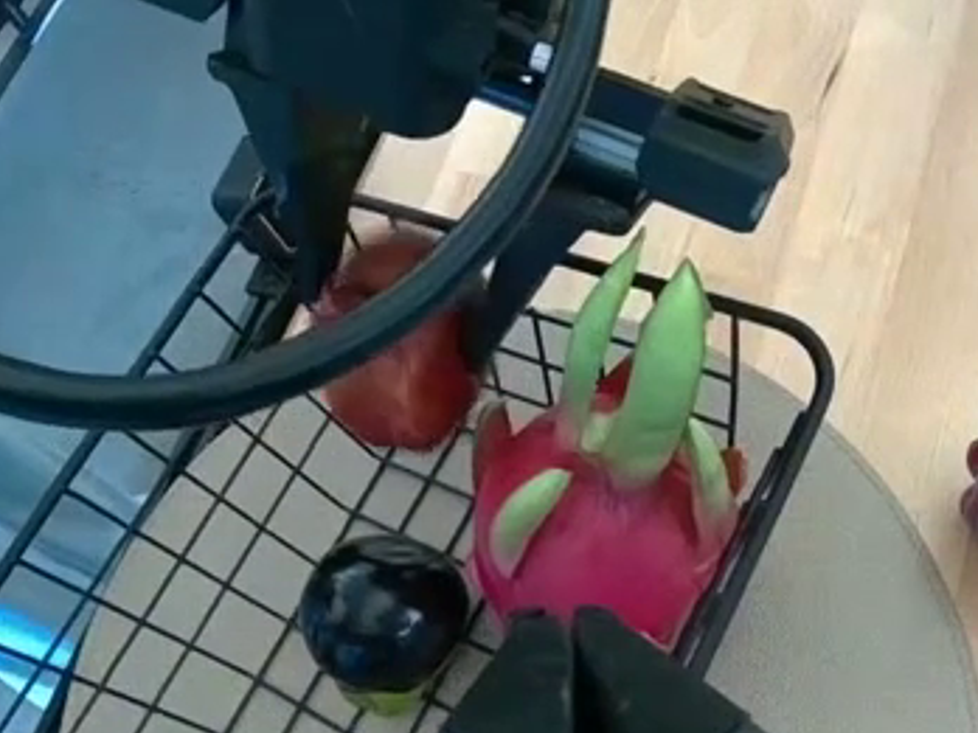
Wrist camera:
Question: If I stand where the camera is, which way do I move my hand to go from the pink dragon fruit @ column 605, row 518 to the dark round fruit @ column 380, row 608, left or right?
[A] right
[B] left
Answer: B

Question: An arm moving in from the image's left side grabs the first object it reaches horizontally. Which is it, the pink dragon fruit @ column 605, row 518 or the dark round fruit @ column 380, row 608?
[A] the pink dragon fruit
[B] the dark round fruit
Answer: B

